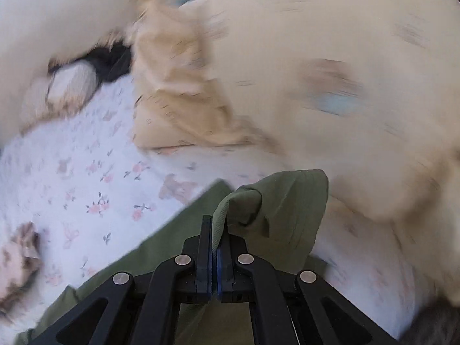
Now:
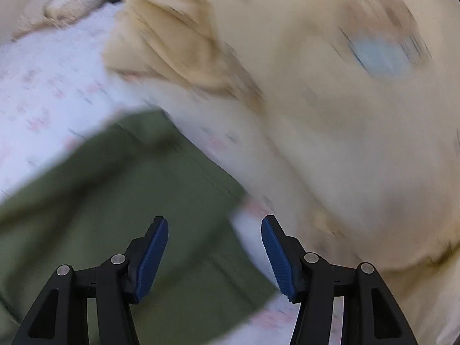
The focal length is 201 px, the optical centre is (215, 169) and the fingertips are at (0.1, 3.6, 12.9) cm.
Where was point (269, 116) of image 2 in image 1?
[284, 153]
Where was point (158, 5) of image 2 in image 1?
[175, 93]
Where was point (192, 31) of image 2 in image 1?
[206, 106]
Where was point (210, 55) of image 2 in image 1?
[225, 119]
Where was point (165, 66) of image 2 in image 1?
[193, 137]
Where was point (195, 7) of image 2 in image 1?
[202, 86]
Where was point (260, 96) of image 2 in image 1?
[274, 142]
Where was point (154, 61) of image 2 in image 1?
[182, 135]
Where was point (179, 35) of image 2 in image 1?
[198, 112]
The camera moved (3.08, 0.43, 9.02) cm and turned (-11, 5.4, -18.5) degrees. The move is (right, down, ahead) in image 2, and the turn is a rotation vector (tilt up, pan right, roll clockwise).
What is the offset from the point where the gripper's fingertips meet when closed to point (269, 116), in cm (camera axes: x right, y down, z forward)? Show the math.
Same point in image 1: (284, 153)
Lens distortion: too large to triangulate
Depth ≈ 16.0 cm
Right of the camera ≈ 4.5 cm
Down from the camera ≈ -4.4 cm
From the fingertips = (right, down, depth) − fingertips = (4.5, -4.4, 16.0) − (0.1, 3.6, 12.9) = (4.4, -8.0, 3.1) cm
Between the fingers? no
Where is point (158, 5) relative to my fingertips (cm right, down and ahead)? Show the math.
Same point in image 1: (175, 93)
Lens distortion: too large to triangulate
Depth ≈ 18.4 cm
Right of the camera ≈ -7.3 cm
Down from the camera ≈ -20.9 cm
From the fingertips = (right, down, depth) − fingertips = (-7.3, -20.9, 18.4) − (0.1, 3.6, 12.9) = (-7.4, -24.5, 5.5) cm
Between the fingers? no
